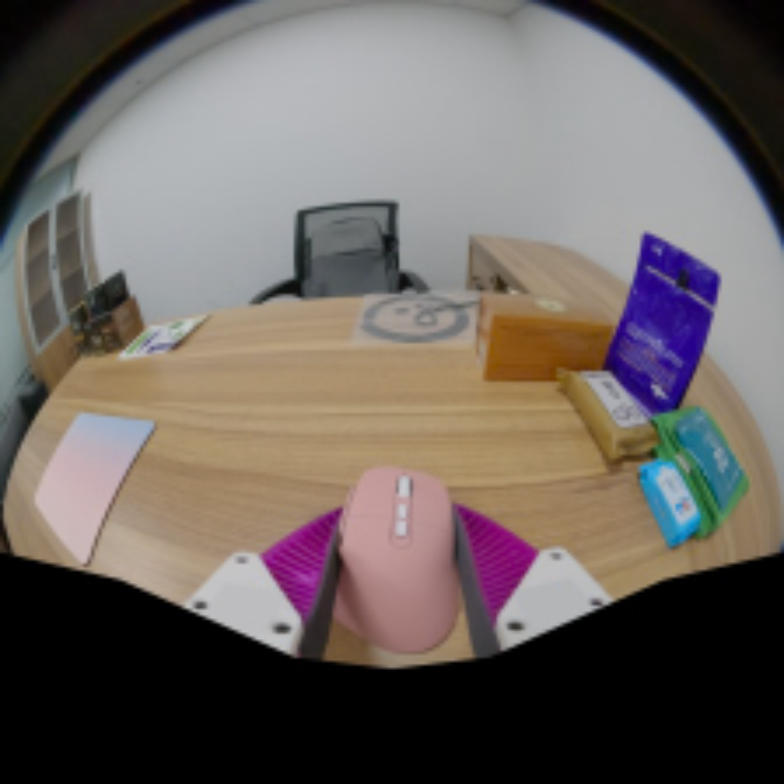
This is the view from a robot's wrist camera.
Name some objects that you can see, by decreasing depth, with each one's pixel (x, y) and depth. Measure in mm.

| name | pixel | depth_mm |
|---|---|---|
| black office chair | [341, 250] | 1009 |
| colorful paper card | [162, 337] | 473 |
| transparent sheet | [432, 316] | 444 |
| wooden box | [519, 337] | 282 |
| brown snack package | [638, 435] | 197 |

